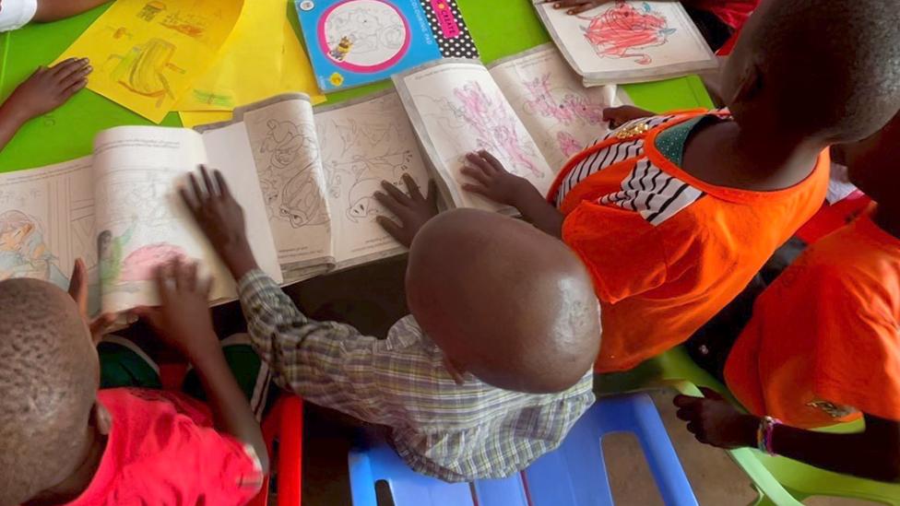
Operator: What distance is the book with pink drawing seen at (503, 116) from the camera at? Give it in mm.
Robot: 1472 mm
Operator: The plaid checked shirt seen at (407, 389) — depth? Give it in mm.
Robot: 1178 mm
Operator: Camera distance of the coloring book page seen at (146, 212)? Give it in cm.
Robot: 129.0 cm
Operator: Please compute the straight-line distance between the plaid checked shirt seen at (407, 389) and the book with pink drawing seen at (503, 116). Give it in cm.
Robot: 48.5 cm
